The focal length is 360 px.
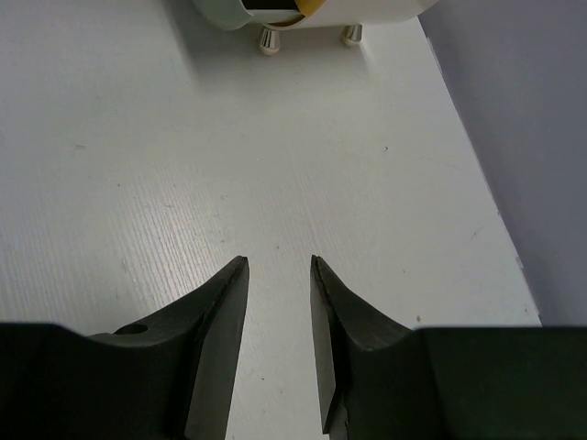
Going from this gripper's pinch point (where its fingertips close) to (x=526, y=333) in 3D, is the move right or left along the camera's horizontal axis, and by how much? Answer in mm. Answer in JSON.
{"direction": "right", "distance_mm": 29}

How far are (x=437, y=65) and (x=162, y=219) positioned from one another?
473 mm

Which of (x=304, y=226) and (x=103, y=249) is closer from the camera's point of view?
(x=103, y=249)

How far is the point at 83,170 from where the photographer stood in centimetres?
28.5

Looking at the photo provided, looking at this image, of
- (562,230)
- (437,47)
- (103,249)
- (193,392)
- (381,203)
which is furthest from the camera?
(437,47)

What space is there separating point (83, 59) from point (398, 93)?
36.9 centimetres

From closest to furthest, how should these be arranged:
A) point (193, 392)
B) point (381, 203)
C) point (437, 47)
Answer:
1. point (193, 392)
2. point (381, 203)
3. point (437, 47)

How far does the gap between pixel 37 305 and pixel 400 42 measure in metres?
0.53

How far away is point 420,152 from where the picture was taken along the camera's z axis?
0.47 meters

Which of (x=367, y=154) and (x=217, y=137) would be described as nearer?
(x=217, y=137)

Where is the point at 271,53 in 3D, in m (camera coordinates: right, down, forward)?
(-0.024, -0.189, 0.392)

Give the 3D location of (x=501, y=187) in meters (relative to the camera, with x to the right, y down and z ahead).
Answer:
(0.312, -0.057, 0.536)

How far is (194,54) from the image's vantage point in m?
0.36

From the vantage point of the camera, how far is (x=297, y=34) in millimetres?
425

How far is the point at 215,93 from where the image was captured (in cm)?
35.7

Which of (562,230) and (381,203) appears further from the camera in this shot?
(562,230)

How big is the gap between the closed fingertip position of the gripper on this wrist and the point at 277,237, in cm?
20.0

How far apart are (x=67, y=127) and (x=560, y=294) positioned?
63.4cm

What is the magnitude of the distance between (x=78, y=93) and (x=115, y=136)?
0.04m

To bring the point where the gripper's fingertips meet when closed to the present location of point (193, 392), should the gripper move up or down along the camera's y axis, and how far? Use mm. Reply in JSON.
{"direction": "down", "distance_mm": 16}

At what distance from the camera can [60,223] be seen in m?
0.27

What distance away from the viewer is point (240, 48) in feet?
1.26

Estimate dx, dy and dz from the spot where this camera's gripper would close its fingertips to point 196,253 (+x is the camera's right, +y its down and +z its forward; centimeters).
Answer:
(-7.8, 0.8, 16.1)

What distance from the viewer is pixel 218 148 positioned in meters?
0.34

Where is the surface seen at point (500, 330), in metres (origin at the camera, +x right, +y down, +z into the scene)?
(0.020, 0.010, 0.035)

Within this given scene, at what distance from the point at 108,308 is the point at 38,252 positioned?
6.4 cm

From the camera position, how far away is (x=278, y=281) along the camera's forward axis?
13.32 inches
